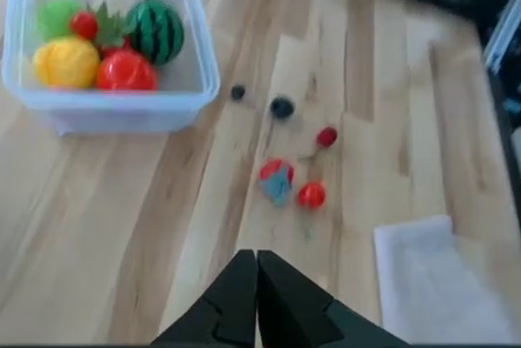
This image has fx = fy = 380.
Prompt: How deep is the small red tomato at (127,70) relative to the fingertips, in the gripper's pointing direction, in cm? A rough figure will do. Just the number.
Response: 26

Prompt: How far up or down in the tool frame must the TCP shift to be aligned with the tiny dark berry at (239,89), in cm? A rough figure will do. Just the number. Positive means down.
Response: -3

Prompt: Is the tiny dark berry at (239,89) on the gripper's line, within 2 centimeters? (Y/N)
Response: N.

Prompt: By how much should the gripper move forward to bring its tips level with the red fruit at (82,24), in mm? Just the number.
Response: 284

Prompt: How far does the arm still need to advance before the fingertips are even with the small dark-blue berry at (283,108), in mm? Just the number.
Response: 319

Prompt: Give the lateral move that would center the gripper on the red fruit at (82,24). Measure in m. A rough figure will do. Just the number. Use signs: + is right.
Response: -0.14

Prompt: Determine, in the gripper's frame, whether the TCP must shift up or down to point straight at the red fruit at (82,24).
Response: up

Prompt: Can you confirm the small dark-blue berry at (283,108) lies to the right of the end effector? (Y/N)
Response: Y.

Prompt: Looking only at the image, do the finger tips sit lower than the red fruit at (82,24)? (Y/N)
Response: Y.

